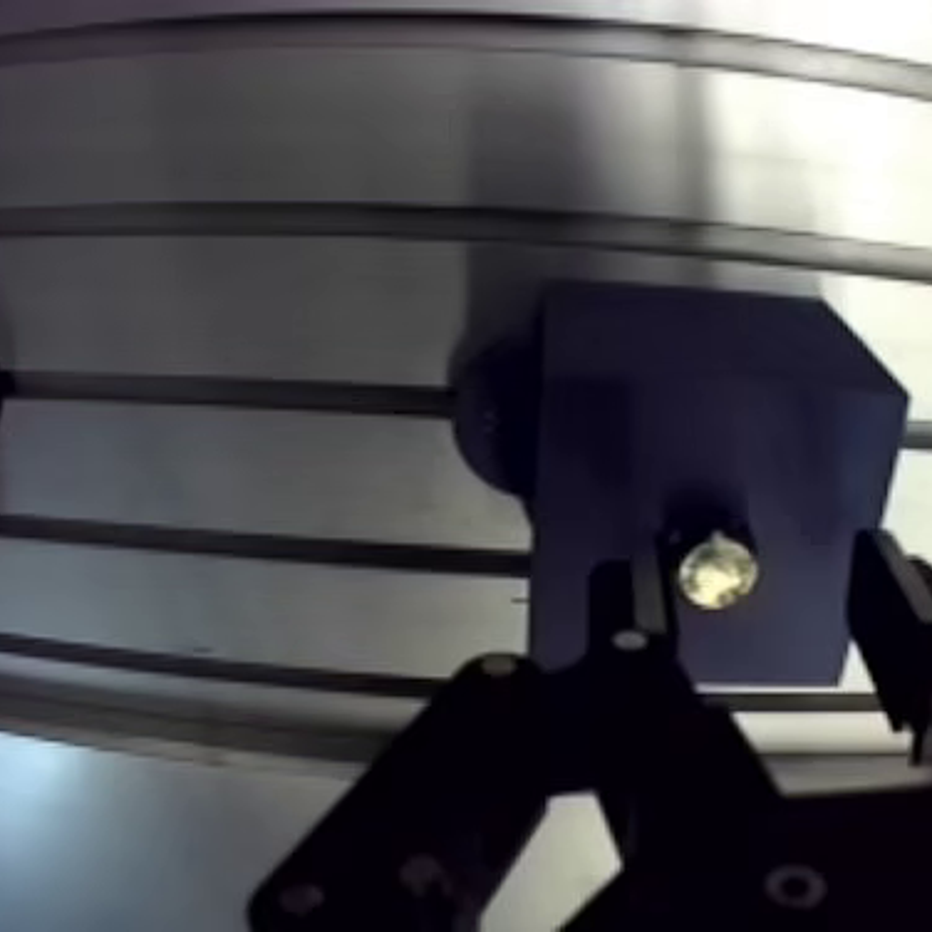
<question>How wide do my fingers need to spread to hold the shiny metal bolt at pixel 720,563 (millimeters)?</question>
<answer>16 millimetres.</answer>
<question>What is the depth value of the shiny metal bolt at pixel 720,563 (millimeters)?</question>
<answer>187 millimetres.</answer>
